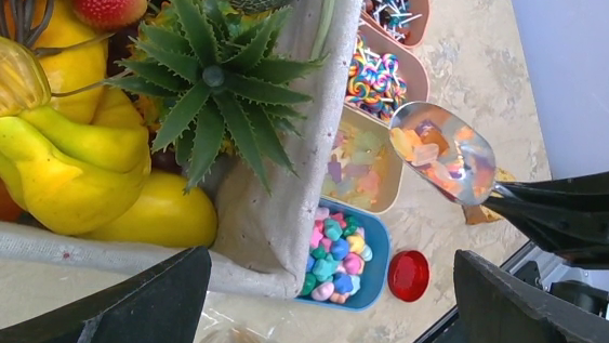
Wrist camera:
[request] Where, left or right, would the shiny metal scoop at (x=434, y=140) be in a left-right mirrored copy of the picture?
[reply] Left.
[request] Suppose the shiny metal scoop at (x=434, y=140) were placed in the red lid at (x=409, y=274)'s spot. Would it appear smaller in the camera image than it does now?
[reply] Yes.
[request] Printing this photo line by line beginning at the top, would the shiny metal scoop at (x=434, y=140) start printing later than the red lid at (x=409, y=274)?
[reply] No.
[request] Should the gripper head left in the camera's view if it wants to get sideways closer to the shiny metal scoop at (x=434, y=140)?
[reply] No.
